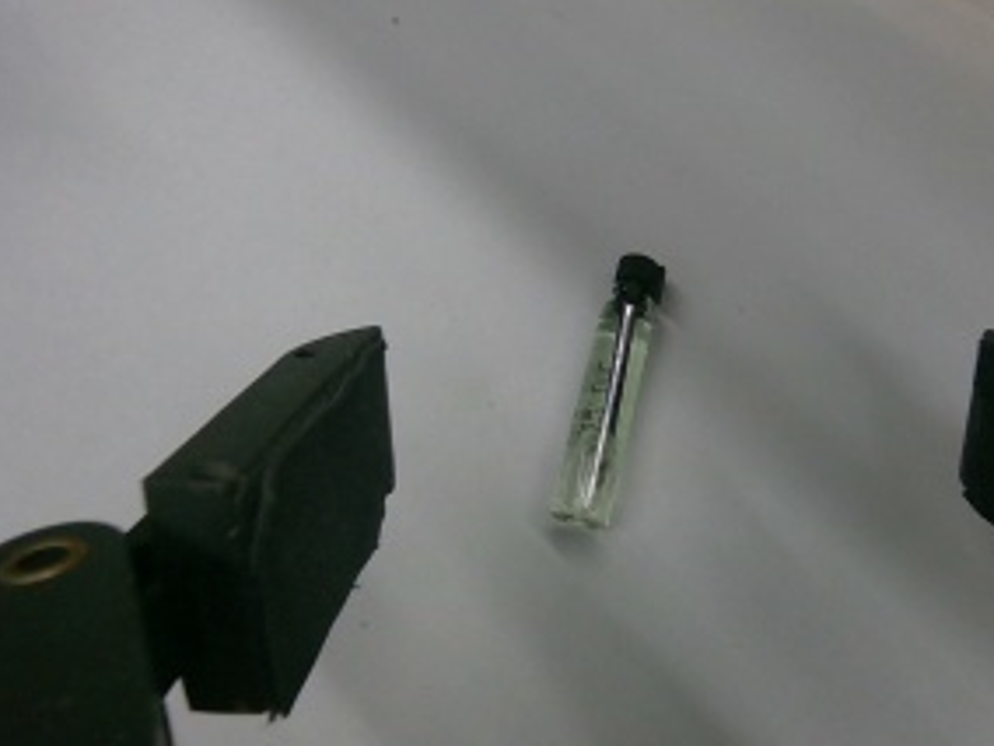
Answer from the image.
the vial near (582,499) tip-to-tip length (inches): 2.0
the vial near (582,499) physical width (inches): 0.4
